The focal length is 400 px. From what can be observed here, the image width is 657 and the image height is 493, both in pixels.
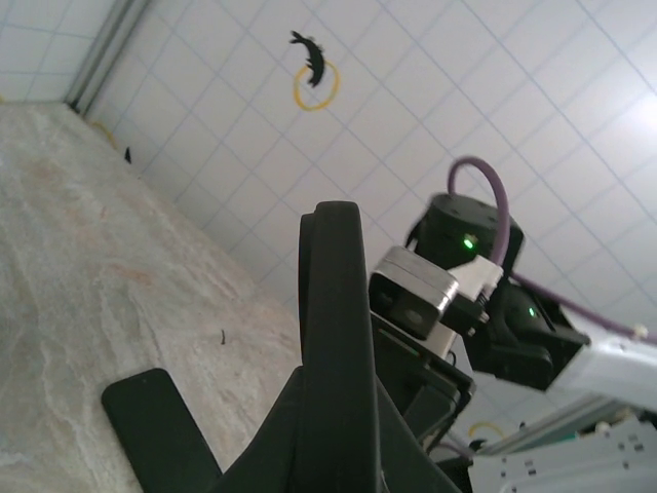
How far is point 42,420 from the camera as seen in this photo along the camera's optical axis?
0.338m

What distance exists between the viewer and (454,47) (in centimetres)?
57.8

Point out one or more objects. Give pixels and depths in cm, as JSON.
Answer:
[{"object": "case", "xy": [329, 298], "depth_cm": 7.5}]

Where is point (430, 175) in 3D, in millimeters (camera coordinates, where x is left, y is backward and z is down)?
(-167, -649, -118)

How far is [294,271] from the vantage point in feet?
2.481

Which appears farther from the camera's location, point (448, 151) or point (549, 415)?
point (549, 415)

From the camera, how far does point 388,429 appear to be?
0.064 meters

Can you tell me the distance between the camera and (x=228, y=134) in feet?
2.239

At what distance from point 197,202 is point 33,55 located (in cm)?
31.3

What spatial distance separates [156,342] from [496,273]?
0.393m

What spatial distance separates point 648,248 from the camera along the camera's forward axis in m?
0.631

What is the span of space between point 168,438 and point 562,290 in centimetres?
63.6

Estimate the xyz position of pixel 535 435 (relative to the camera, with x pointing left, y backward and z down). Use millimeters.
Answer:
(-386, -739, 348)

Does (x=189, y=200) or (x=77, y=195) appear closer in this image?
(x=77, y=195)

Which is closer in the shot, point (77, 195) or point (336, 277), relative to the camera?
point (336, 277)

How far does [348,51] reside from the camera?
60.4 cm

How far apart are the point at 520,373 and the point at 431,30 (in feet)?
1.607

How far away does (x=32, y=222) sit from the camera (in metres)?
0.458
